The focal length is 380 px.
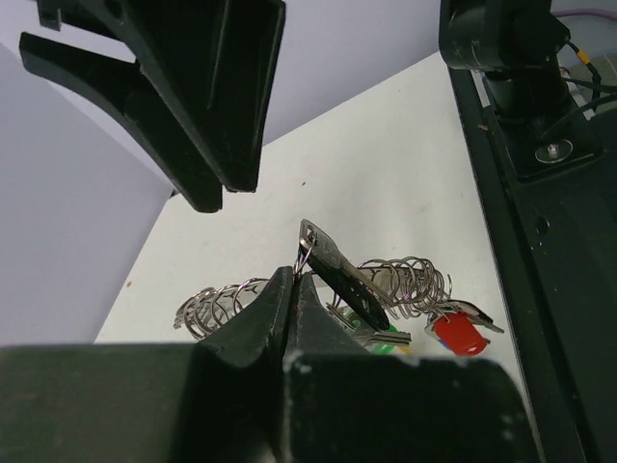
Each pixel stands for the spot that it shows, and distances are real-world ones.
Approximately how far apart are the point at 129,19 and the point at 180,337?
480 mm

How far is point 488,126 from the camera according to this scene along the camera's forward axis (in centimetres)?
43.4

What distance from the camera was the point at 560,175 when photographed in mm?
339

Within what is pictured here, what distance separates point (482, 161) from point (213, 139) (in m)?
0.341

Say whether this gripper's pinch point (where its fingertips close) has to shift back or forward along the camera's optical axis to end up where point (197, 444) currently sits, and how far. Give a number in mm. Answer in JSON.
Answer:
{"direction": "back", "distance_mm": 112}

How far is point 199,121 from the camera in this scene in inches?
6.19

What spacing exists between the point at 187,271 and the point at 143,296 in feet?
0.383

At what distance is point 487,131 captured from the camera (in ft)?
1.414

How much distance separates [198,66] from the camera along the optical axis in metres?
0.153

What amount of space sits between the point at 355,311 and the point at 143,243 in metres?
0.821

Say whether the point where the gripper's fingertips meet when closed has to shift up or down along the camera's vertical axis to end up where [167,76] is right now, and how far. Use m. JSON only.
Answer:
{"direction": "up", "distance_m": 0.080}

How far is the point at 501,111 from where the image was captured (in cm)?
40.3

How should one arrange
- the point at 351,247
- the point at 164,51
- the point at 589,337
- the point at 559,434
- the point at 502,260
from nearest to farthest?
1. the point at 164,51
2. the point at 559,434
3. the point at 589,337
4. the point at 502,260
5. the point at 351,247

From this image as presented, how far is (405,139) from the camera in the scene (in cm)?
51.2

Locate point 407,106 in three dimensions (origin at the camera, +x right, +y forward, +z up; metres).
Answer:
(0.149, 0.558, 0.191)

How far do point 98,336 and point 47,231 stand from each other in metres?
0.220

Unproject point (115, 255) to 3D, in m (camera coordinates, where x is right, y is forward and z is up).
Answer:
(-0.409, 0.805, -0.041)

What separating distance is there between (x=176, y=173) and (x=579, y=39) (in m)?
0.493

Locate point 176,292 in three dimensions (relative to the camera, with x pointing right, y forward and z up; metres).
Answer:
(-0.216, 0.629, -0.095)

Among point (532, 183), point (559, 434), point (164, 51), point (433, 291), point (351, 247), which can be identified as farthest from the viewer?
point (351, 247)

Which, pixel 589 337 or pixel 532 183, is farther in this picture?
pixel 532 183

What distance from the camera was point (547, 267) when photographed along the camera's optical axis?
0.299 meters

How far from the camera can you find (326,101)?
0.757 meters

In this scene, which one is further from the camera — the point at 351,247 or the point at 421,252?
the point at 351,247

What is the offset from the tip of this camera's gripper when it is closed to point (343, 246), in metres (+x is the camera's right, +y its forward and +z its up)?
(0.049, 0.306, 0.004)

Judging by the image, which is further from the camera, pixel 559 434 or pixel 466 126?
pixel 466 126

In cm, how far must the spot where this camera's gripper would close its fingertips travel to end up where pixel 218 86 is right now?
8.6
